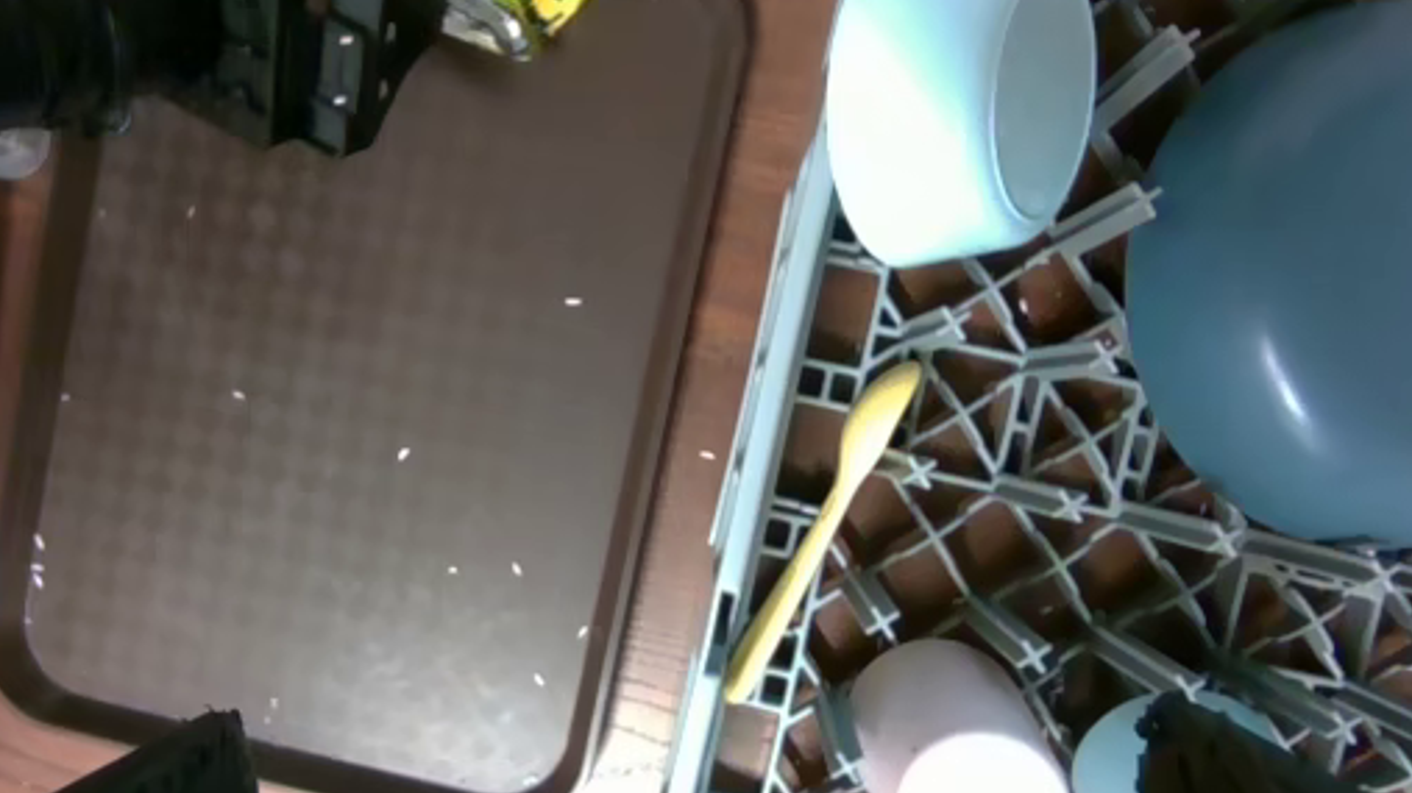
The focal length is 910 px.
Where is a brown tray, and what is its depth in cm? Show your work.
Location: (355, 432)
Edge pixels: (78, 280), (666, 410)
Apparent size = sqrt((666 - 78)^2 + (410 - 280)^2) = 602 px
Actual size ≈ 28.4 cm
Distance from the camera = focal length * actual size / apparent size = 910 * 28.4 / 602 = 42.9 cm
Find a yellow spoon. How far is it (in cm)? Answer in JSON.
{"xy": [822, 530], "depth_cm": 37.3}
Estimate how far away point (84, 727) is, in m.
0.431
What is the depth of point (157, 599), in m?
0.427
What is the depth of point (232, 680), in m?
0.427
